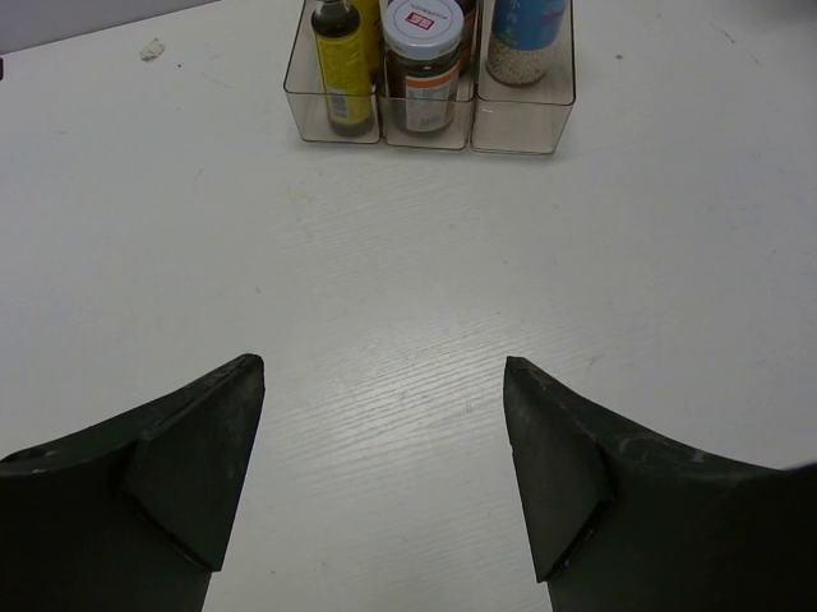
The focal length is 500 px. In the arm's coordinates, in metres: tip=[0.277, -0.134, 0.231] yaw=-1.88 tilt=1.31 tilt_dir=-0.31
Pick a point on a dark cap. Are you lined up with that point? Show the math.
Dark cap: at (335, 21)
Spot straight below the gripper: (397, 466)
Offset right in the image ≈ -0.045 m
Offset up in the image ≈ 0.295 m
Image right, in the arm's axes = (cos(yaw), sin(yaw)) = (cos(-1.88), sin(-1.88)) = (-0.304, -0.953)
Image up, in the arm's axes = (-sin(yaw), cos(yaw)) = (0.953, -0.304)
Move = offset right * image right + offset up * image up = -0.045 * (-0.304, -0.953) + 0.295 * (0.953, -0.304) = (0.295, -0.047) m
New position = tip + move = (0.277, -0.134) + (0.295, -0.047) = (0.572, -0.181) m
Distance to move = sqrt(0.295^2 + (-0.047)^2) = 0.299 m
Lined up (within 0.02 m)? 0.299 >= 0.02, so no
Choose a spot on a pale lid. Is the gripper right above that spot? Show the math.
Pale lid: at (424, 23)
Spot straight below the gripper: (397, 466)
Offset right in the image ≈ 0.021 m
Offset up in the image ≈ 0.307 m
Image right, in the arm's axes = (cos(yaw), sin(yaw)) = (cos(-1.88), sin(-1.88)) = (-0.304, -0.953)
Image up, in the arm's axes = (-sin(yaw), cos(yaw)) = (0.953, -0.304)
Move = offset right * image right + offset up * image up = 0.021 * (-0.304, -0.953) + 0.307 * (0.953, -0.304) = (0.286, -0.113) m
New position = tip + move = (0.277, -0.134) + (0.286, -0.113) = (0.563, -0.247) m
Distance to move = sqrt(0.286^2 + (-0.113)^2) = 0.308 m
Lined up (within 0.02 m)? 0.308 >= 0.02, so no
